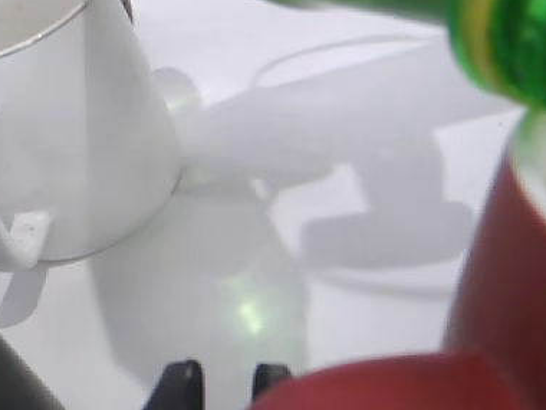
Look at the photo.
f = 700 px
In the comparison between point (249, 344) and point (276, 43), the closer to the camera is point (249, 344).
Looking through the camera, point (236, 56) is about 35.1 cm away.
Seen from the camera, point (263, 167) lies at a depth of 28.3 cm.
